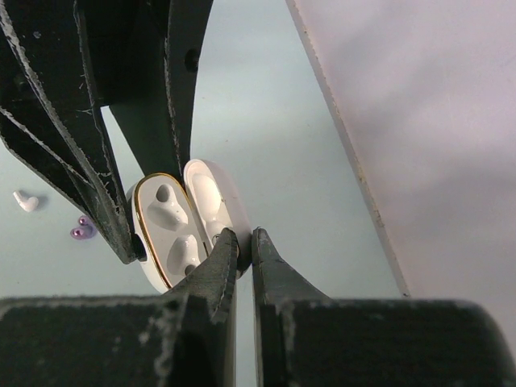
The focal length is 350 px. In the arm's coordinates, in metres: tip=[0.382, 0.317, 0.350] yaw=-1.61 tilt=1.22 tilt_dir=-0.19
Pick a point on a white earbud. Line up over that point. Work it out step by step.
White earbud: at (27, 201)
Going straight down, the gripper lands at: (146, 280)
Offset right in the picture ≈ -0.147 m
Offset up in the picture ≈ 0.086 m
Picture right, in the arm's axes = (cos(yaw), sin(yaw)) = (cos(-1.61), sin(-1.61)) = (-0.039, -0.999)
Picture up, in the arm's axes = (-sin(yaw), cos(yaw)) = (0.999, -0.039)
Move = offset right × picture right + offset up × picture up = -0.147 × (-0.039, -0.999) + 0.086 × (0.999, -0.039) = (0.092, 0.143) m
Target = tip + move = (0.382, 0.317) + (0.092, 0.143) = (0.474, 0.460) m
Length of the move = √(0.092² + 0.143²) = 0.170 m
Lined up already (within 0.02 m)? 0.170 ≥ 0.02, so no
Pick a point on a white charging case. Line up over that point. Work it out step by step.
White charging case: at (181, 218)
Going straight down, the gripper lands at: (146, 280)
Offset right in the picture ≈ -0.027 m (as if seen from straight overhead; perspective puts the point's pixel right of the landing spot)
Offset up in the picture ≈ 0.007 m
Picture right, in the arm's axes = (cos(yaw), sin(yaw)) = (cos(-1.61), sin(-1.61)) = (-0.039, -0.999)
Picture up, in the arm's axes = (-sin(yaw), cos(yaw)) = (0.999, -0.039)
Move = offset right × picture right + offset up × picture up = -0.027 × (-0.039, -0.999) + 0.007 × (0.999, -0.039) = (0.008, 0.027) m
Target = tip + move = (0.382, 0.317) + (0.008, 0.027) = (0.390, 0.344) m
Length of the move = √(0.008² + 0.027²) = 0.028 m
Lined up already (within 0.02 m)? 0.028 ≥ 0.02, so no
